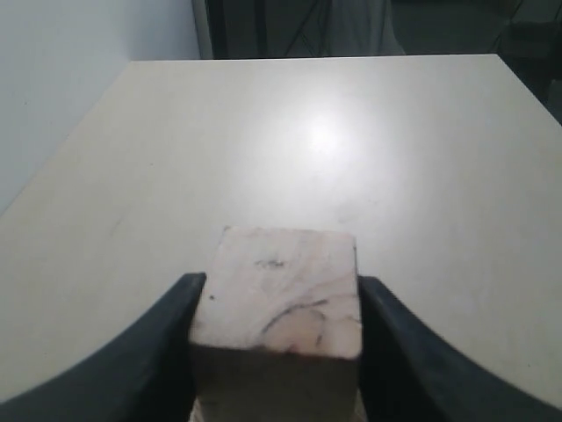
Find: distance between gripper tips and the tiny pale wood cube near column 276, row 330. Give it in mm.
Approximately 24 mm
